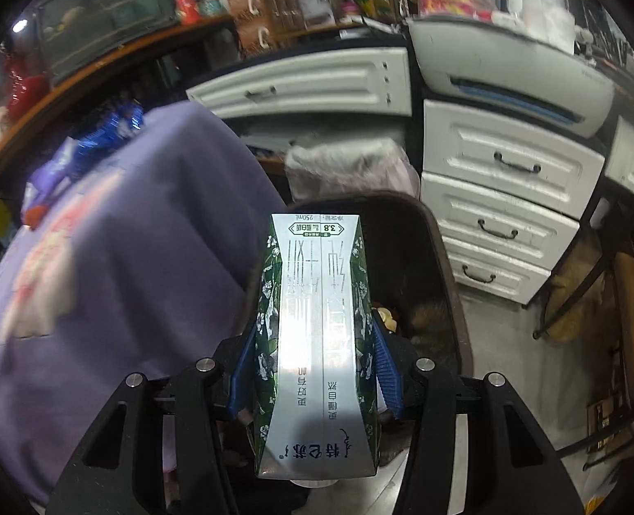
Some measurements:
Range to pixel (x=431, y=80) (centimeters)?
Estimated at 35.1 cm.
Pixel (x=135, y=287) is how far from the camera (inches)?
About 4.9 in.
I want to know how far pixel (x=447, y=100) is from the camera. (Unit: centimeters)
I'd estimate 37.3 cm.
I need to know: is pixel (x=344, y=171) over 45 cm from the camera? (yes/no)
Yes.
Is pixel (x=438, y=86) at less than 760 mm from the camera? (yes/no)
Yes.
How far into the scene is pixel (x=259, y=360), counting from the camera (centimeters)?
Approximately 9.0 cm.
